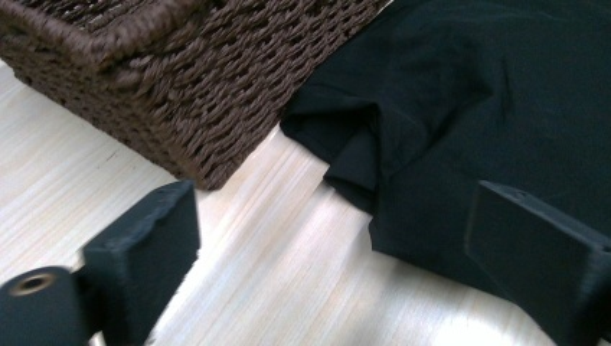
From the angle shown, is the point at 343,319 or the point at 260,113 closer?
the point at 343,319

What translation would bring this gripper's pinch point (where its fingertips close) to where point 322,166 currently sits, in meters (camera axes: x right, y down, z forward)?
(0.002, -0.012, 0.109)

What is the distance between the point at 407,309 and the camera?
168mm

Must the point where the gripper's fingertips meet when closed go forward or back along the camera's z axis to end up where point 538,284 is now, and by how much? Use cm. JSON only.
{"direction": "back", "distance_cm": 4.3}

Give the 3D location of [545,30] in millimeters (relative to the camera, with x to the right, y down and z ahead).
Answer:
(172, -102, 223)

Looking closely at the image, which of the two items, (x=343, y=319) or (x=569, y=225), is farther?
(x=343, y=319)

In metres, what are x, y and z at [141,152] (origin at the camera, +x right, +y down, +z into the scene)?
(-0.120, -0.016, 0.228)

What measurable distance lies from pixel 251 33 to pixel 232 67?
22 mm

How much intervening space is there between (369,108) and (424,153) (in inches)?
1.86

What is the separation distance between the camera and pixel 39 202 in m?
0.231

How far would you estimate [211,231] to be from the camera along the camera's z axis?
0.205m

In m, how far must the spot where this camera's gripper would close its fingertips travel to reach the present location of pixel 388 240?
0.063

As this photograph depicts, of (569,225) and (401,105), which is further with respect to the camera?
(401,105)

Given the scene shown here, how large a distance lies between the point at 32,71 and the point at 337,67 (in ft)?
0.734

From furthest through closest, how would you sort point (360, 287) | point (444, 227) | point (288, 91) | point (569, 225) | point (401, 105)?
point (288, 91) > point (401, 105) > point (360, 287) > point (444, 227) > point (569, 225)

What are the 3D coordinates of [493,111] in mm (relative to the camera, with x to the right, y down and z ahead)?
(105, -34, 174)

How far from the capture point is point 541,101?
0.187m

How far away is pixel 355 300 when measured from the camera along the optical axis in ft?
0.570

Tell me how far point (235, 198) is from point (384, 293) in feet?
0.371

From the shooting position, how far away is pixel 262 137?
23.6 centimetres

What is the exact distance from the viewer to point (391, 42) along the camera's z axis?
231mm

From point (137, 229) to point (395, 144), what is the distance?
0.162 meters

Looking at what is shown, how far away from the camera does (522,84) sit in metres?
0.192

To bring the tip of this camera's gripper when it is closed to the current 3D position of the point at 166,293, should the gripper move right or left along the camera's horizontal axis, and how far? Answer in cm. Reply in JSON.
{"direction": "left", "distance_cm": 4.3}

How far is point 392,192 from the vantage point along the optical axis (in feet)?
0.566

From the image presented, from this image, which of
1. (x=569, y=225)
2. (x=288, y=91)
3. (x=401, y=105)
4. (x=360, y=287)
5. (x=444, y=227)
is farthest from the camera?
(x=288, y=91)

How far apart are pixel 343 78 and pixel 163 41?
13.4 centimetres
